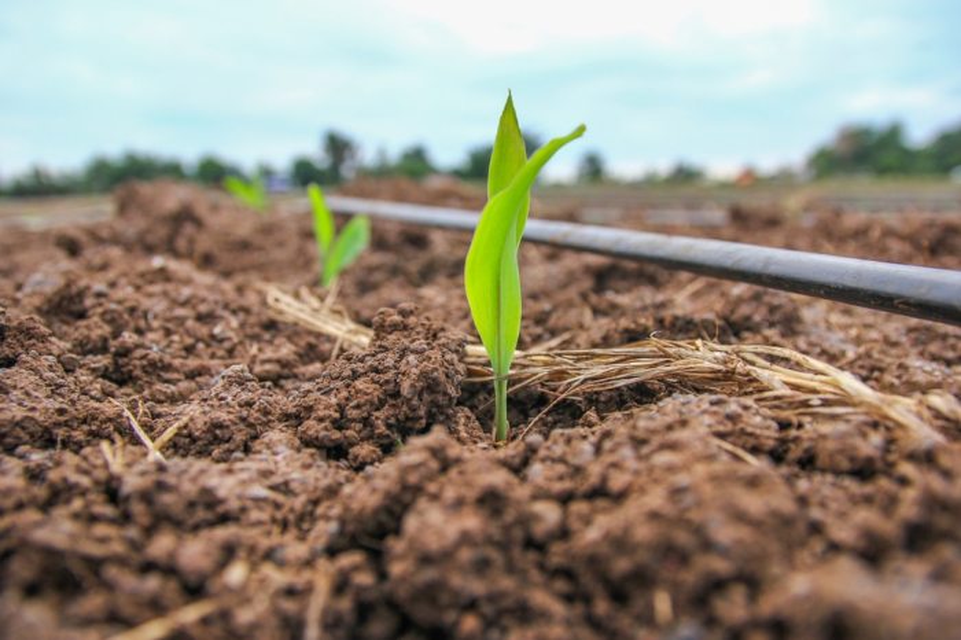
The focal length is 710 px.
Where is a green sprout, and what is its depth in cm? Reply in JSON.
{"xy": [503, 252], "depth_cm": 17.1}
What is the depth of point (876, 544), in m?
0.12
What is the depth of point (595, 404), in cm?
19.3
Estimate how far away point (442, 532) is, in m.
0.13
